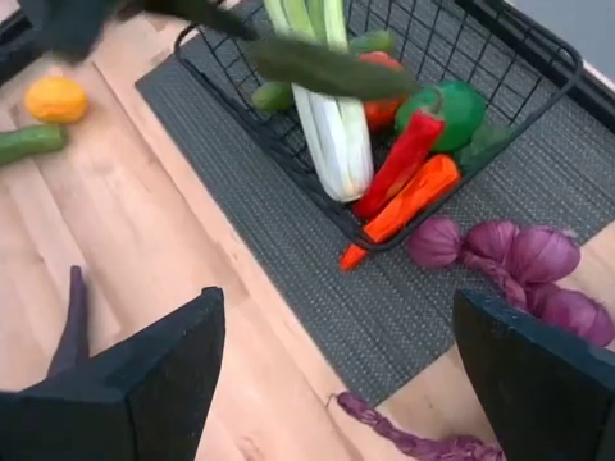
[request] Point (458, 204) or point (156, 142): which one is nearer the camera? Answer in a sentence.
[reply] Of point (156, 142) and point (458, 204), the one nearer the lens is point (458, 204).
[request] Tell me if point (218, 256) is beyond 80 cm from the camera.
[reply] no
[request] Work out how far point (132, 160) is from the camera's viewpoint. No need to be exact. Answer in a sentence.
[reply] In this image, the depth of point (132, 160) is roughly 51 cm.
